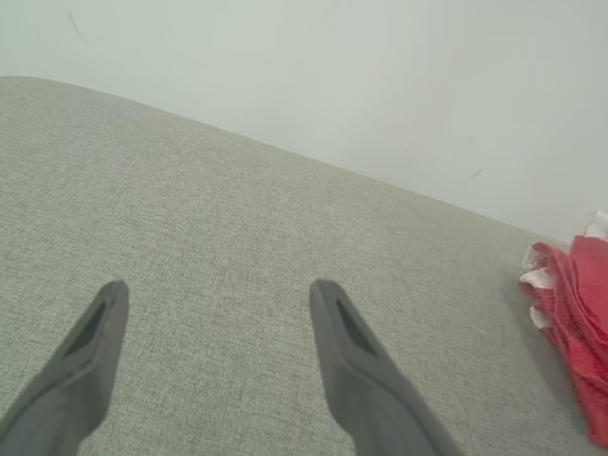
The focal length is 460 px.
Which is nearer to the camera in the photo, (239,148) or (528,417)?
(528,417)

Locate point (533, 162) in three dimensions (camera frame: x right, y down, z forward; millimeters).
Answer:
(300, -84, 676)

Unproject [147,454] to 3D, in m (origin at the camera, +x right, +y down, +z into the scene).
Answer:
(-0.061, 0.090, 0.163)

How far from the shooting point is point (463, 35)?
0.607 metres

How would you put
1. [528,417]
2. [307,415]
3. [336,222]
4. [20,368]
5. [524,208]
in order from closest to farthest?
[20,368]
[307,415]
[528,417]
[336,222]
[524,208]

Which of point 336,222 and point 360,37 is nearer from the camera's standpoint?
point 336,222

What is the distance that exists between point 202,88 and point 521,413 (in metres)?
0.540

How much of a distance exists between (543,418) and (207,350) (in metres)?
0.184

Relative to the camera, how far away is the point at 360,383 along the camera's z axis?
7.9 centimetres

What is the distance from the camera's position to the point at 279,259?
0.285 m

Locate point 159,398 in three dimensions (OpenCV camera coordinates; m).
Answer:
(-0.061, 0.074, 0.182)

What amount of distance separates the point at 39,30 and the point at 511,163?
665 mm

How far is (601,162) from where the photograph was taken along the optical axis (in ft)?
2.217

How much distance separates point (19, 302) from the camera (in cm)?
19.4

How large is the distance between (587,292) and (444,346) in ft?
0.351

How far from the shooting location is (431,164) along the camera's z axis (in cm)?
68.0

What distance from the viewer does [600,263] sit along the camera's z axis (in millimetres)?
319

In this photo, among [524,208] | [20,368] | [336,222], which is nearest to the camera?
[20,368]

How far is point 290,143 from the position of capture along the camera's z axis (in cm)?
66.5

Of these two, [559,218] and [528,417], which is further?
[559,218]

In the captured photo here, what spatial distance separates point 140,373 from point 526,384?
21.6 cm

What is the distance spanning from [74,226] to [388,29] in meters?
0.486

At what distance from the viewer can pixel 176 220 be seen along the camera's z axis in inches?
11.14
